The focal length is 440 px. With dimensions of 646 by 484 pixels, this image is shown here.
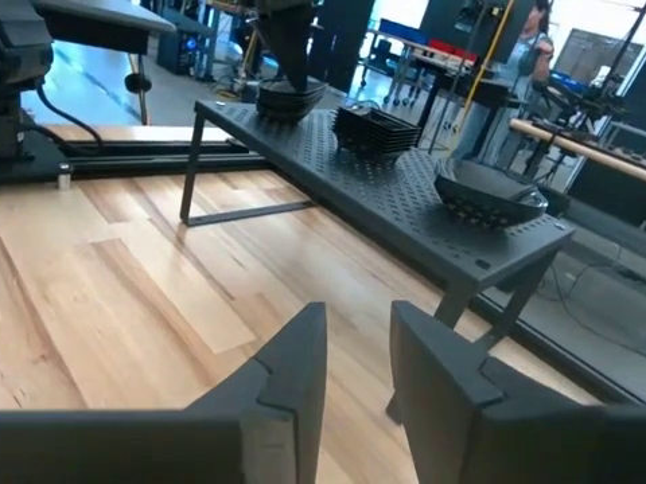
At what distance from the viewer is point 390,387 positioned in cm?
35.7

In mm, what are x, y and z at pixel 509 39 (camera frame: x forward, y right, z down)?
(2184, 931, -1011)

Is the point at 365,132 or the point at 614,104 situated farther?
the point at 614,104

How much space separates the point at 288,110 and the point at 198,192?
19.6 centimetres

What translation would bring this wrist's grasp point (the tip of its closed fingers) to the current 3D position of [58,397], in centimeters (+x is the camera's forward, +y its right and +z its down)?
(15.7, -17.3, 7.7)

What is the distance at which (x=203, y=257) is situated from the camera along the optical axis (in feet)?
1.451

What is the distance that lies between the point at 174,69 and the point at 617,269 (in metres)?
4.173

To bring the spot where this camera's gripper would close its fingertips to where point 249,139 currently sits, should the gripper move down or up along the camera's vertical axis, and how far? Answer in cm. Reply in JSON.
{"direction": "up", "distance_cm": 10.9}

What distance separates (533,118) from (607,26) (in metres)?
1.323

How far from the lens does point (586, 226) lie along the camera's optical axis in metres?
2.291

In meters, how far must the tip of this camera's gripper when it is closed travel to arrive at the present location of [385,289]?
0.384

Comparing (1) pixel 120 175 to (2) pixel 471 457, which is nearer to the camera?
(2) pixel 471 457

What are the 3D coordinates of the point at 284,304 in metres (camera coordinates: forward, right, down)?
(0.414, -0.036, 0.059)

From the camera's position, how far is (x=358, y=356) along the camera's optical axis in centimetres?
37.8

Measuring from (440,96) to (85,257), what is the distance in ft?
10.291

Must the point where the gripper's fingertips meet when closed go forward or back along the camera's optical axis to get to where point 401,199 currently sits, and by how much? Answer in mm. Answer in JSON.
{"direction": "forward", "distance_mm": 231}

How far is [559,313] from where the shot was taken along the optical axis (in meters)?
2.237

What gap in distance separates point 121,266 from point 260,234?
167mm

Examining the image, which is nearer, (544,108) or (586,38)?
(544,108)

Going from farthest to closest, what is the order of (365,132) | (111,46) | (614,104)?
(614,104)
(111,46)
(365,132)

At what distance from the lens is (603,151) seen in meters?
2.185

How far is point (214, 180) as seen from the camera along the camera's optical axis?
60.9 centimetres

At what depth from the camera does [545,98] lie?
259.5 cm

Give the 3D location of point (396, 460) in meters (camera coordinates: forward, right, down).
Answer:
(0.298, 0.050, 0.150)

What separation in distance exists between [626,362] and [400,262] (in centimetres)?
202.4

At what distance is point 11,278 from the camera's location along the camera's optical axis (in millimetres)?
341

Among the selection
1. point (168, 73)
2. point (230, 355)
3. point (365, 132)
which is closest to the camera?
point (230, 355)
